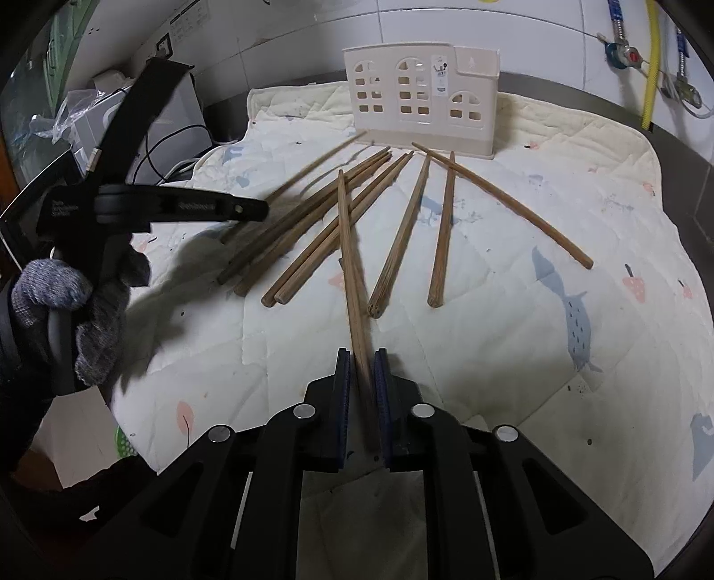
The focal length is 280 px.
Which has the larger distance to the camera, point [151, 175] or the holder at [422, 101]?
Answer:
Point [151, 175] lies farther out.
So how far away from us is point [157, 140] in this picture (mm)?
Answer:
392 mm or so.
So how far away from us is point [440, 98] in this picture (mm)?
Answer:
Roughly 251 mm from the viewpoint.
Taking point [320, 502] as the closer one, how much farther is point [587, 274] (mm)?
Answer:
My estimate is 58 mm.
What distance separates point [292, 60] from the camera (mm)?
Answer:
I'd estimate 389 mm.
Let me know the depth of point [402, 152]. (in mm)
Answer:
Maybe 301 mm.
